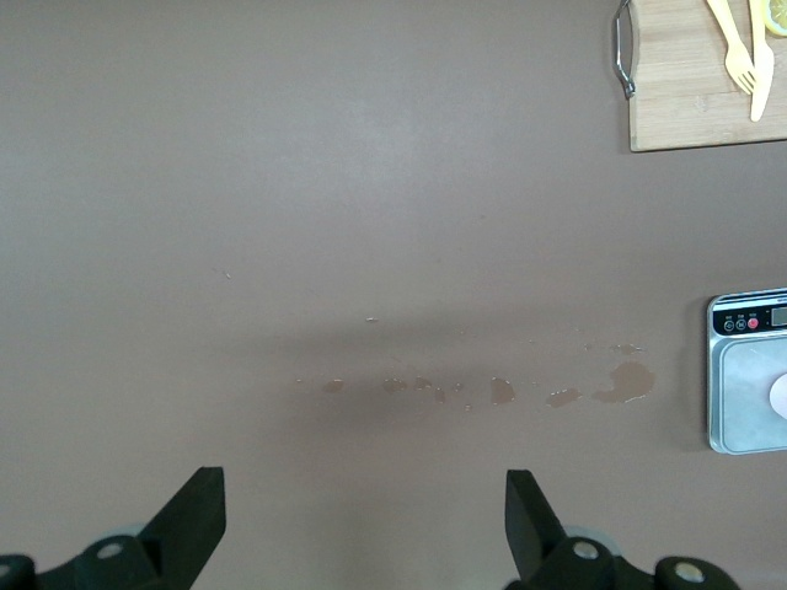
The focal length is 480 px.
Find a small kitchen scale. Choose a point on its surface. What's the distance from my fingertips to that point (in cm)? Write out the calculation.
Where the fingertips would meet: pixel (367, 480), depth ≈ 16.4 cm
Small kitchen scale: pixel (747, 322), depth ≈ 56.5 cm
Ahead = object depth − fingertip depth = 56.5 − 16.4 = 40.1 cm
Right of the fingertips ≈ 42.9 cm
Down from the fingertips ≈ -3.6 cm
Distance = √(ahead² + right² + down²) = √(40.1² + 42.9² + (-3.6)²) = 58.8 cm
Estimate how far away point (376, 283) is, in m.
0.57
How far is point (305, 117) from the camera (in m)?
0.54
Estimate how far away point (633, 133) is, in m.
0.54
